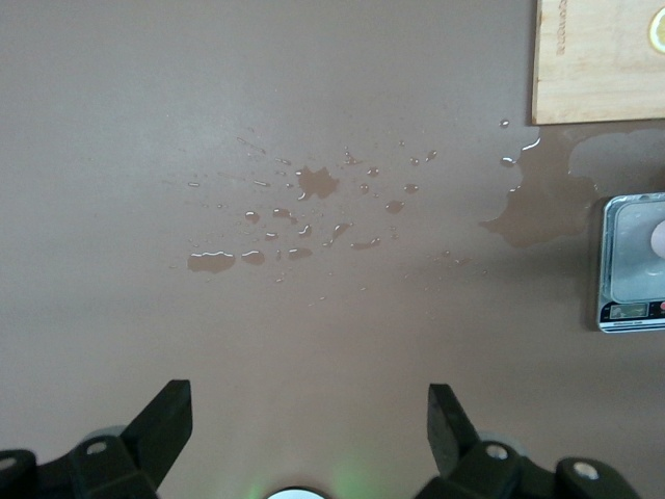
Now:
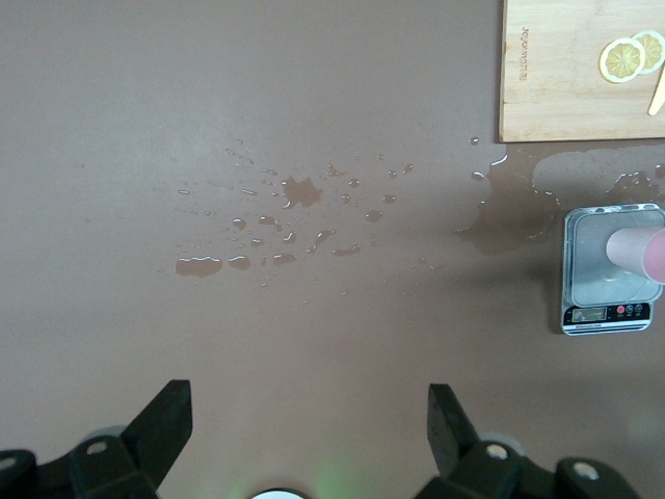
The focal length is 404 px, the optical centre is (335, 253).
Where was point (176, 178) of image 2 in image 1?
[185, 170]
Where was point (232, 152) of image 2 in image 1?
[243, 141]
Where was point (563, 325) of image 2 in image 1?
[600, 322]
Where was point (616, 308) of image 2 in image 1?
[660, 304]
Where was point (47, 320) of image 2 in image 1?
[60, 318]
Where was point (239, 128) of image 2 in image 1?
[250, 115]
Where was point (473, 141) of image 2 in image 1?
[503, 124]
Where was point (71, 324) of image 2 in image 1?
[84, 322]
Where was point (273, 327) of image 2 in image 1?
[290, 325]
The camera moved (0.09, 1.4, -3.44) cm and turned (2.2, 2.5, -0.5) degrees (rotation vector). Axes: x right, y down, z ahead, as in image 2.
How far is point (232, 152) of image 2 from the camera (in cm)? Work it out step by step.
In image 1: (243, 141)
Lens distortion: small
Without the rotation = (243, 141) rotated by (-2.2, -2.5, 0.5) degrees = (226, 156)
Parallax in x = 226 - 232 = -6 px, too small to triangulate
Depth ~ 59.4 cm
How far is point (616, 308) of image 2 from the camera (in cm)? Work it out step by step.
In image 1: (660, 304)
Lens distortion: small
Without the rotation = (660, 304) rotated by (-2.2, -2.5, 0.5) degrees = (633, 321)
Parallax in x = 633 - 616 = 17 px
Pixels from centre = 633 - 335 = 298 px
Depth = (focal length * move right - pixels from centre * move ahead) / parallax = (404 * 0.09 - 298 * (-3.44)) / 17 = (36.36 - (-1025.12)) / 17 = 1061.48 / 17 = 62.4 cm
